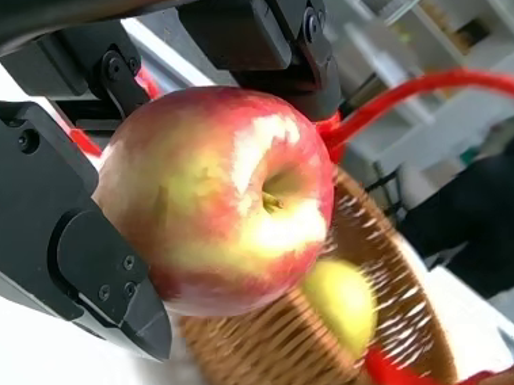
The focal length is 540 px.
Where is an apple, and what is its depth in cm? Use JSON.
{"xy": [216, 174], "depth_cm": 12.9}
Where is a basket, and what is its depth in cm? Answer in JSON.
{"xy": [273, 361], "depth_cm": 23.1}
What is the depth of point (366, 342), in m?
0.318
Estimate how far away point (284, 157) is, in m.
0.144
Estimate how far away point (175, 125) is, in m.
0.137
